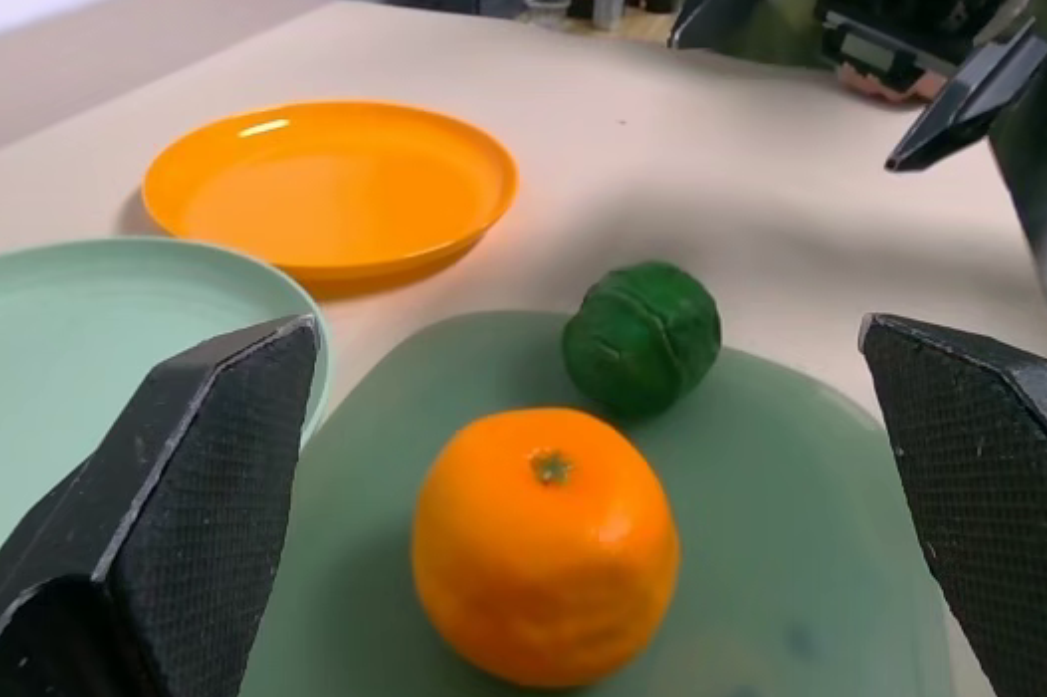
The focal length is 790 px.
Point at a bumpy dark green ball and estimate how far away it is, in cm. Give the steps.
Position in the image: (645, 331)
Opposite edges: (585, 394), (698, 282)
Size in the image = sqrt((698 - 585)^2 + (394 - 282)^2) = 159 px
True size: about 6.0 cm
Distance from the camera = focal length * true size / size in the image = 790 * 6.0 / 159 = 29.8 cm
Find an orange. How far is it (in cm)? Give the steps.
Position in the image: (544, 524)
Opposite edges: (546, 409), (546, 686)
Size in the image = 686 - 409 = 277 px
True size: about 7.0 cm
Distance from the camera = focal length * true size / size in the image = 790 * 7.0 / 277 = 20.0 cm
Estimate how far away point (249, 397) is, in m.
0.08
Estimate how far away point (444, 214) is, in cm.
43.1
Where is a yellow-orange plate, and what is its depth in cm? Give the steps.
Position in the image: (327, 190)
Opposite edges: (144, 192), (514, 192)
Size in the image = 514 - 144 = 370 px
True size: about 19.8 cm
Distance from the camera = focal length * true size / size in the image = 790 * 19.8 / 370 = 42.3 cm
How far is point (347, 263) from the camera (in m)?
0.36
